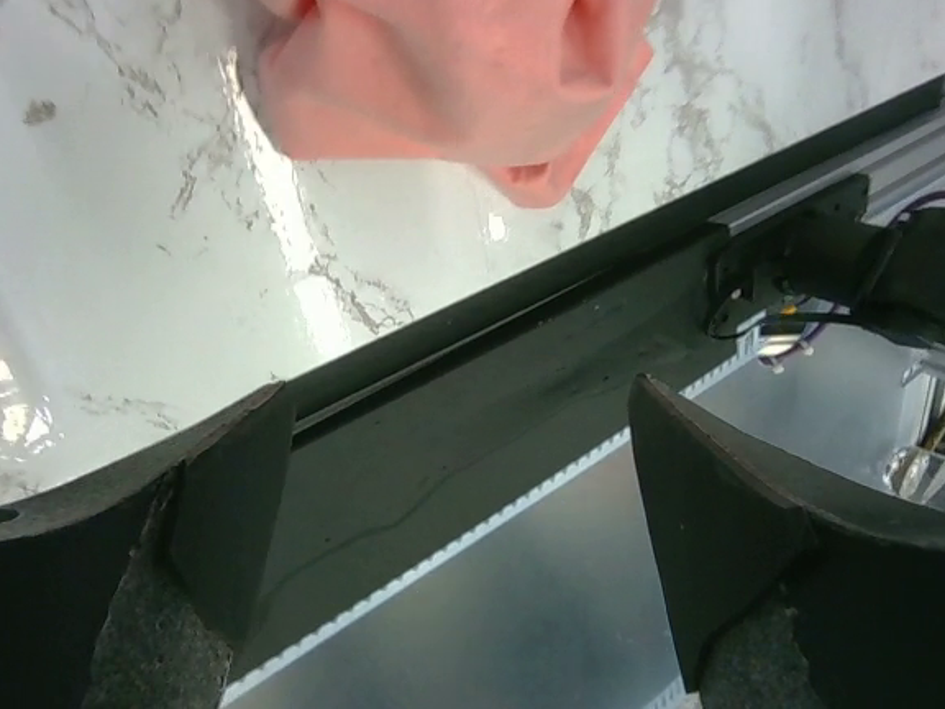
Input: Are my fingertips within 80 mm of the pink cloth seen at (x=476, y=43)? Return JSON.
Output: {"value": false}
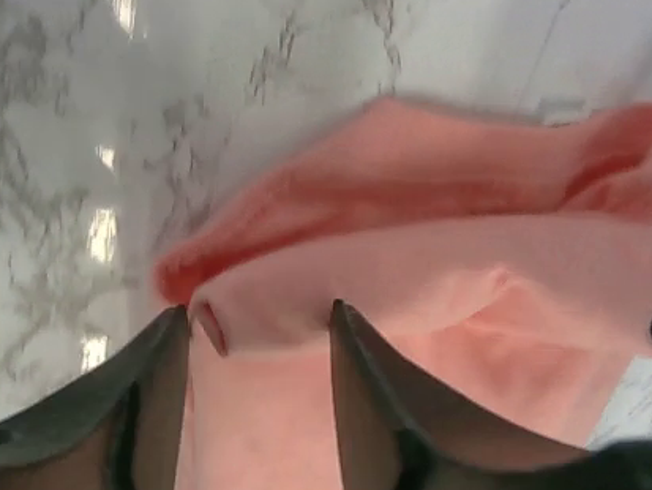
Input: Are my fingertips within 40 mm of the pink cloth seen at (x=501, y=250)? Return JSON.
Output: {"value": false}
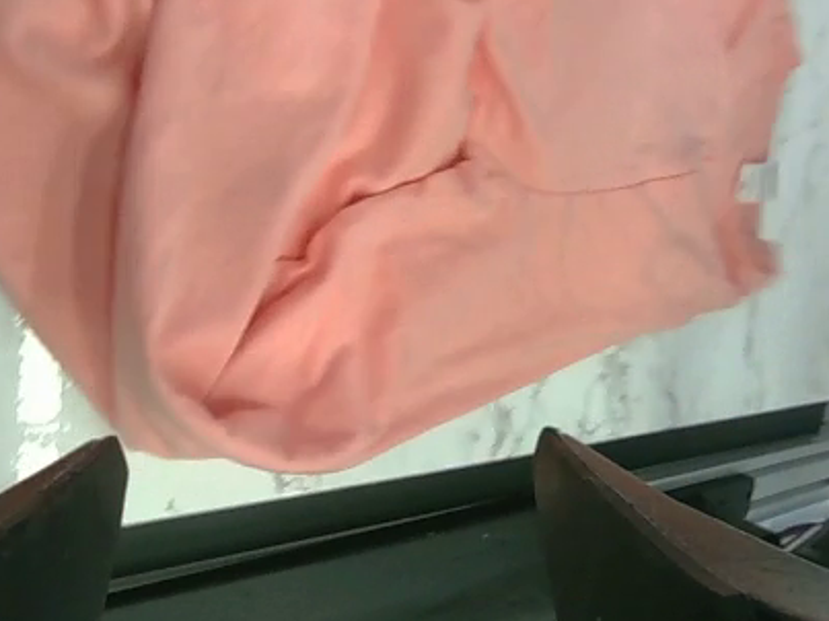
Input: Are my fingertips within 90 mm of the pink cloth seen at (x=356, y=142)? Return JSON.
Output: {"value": false}
